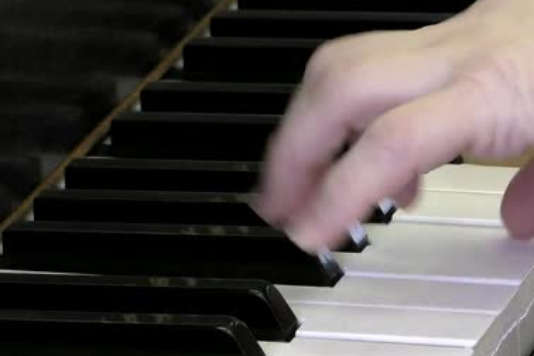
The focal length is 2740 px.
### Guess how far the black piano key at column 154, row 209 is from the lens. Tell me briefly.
Maybe 66.9 centimetres.

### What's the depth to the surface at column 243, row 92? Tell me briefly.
The surface at column 243, row 92 sits about 73.8 centimetres away.

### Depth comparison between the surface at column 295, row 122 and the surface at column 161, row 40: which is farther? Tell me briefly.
The surface at column 161, row 40 is more distant.

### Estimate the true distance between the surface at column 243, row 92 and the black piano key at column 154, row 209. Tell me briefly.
Around 7.8 centimetres.

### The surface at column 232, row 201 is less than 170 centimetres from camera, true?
yes

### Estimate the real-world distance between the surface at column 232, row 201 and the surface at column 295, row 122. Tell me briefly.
About 6.9 centimetres.

